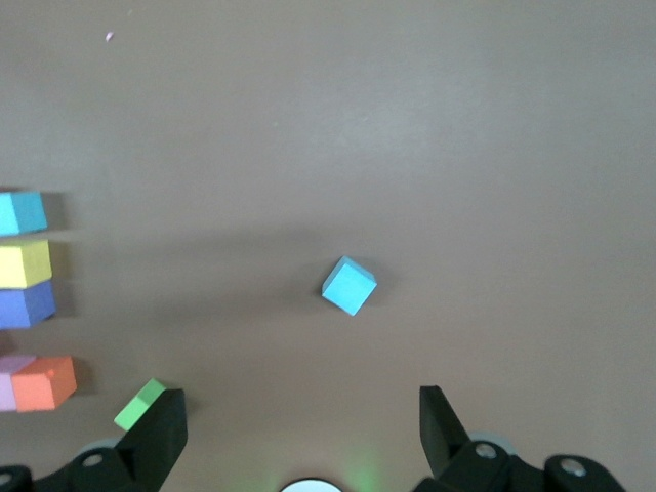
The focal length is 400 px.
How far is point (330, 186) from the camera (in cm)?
62.5
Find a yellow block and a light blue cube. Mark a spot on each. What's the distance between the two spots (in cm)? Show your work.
Yellow block: at (24, 258), depth ~ 58.6 cm
Light blue cube: at (350, 284), depth ~ 59.7 cm
Offset across the image ~ 48.8 cm
Depth offset = 59.7 - 58.6 = 1.1 cm
Total distance = sqrt(offset across the image**2 + depth offset**2) = sqrt(48.8**2 + 1.1**2) = 48.8 cm
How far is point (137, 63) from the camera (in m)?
0.586
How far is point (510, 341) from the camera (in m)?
0.680
